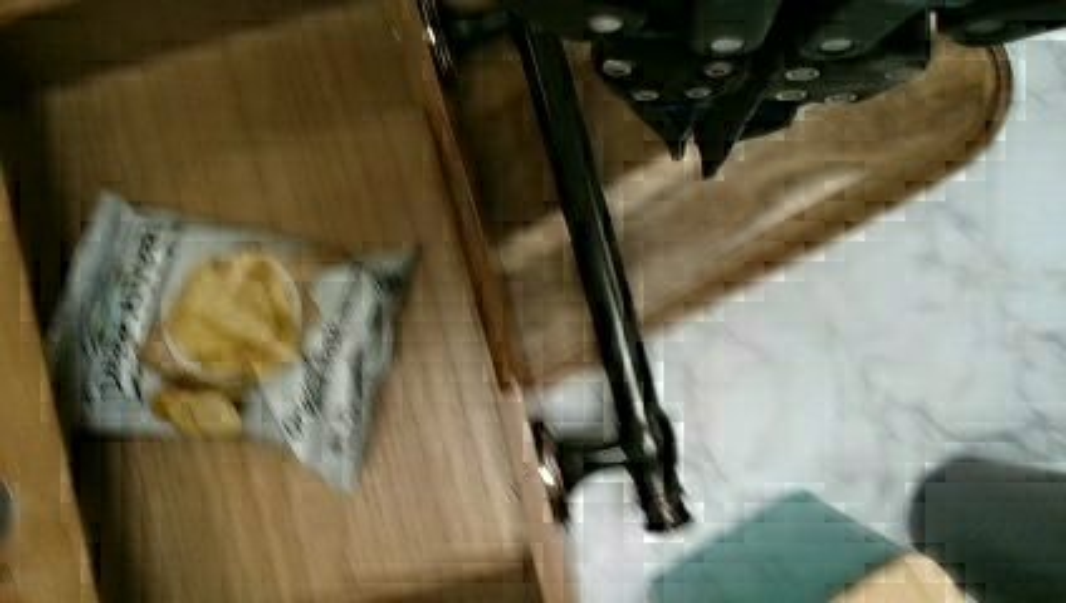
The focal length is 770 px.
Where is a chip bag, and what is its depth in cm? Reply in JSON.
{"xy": [219, 332], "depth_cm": 37.9}
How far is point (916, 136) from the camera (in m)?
0.435
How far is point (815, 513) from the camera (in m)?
0.407
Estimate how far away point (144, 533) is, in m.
0.422
